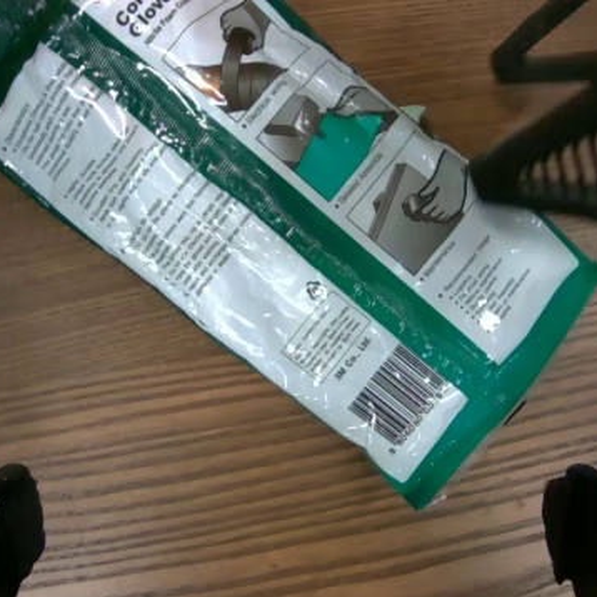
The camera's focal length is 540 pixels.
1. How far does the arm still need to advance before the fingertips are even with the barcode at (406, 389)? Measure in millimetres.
121 millimetres or so.
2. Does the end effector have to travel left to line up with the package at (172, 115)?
yes
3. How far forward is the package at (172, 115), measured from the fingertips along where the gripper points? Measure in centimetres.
The package at (172, 115): 15.3 centimetres.
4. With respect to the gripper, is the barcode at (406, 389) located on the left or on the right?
Right for the barcode at (406, 389).
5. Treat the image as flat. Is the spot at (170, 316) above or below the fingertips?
The spot at (170, 316) appears above the fingertips in the image.
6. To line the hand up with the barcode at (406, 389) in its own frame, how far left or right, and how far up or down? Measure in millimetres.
Move the gripper 45 millimetres right and 63 millimetres down.
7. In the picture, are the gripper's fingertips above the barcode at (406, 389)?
No.
